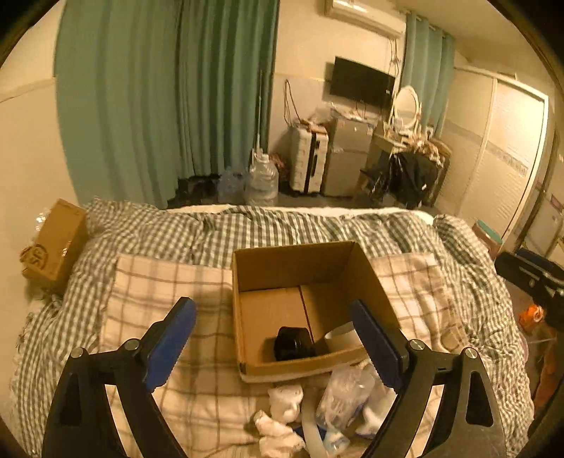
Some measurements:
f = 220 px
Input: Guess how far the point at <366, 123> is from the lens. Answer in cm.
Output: The depth is 166 cm.
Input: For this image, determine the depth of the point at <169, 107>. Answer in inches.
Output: Looks like 59 in.
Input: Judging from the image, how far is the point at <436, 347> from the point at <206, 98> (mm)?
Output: 2356 mm
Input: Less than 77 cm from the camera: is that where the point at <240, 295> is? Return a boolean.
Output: true
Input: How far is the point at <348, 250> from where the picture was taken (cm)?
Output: Around 38 cm.
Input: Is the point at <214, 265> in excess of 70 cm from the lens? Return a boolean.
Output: false
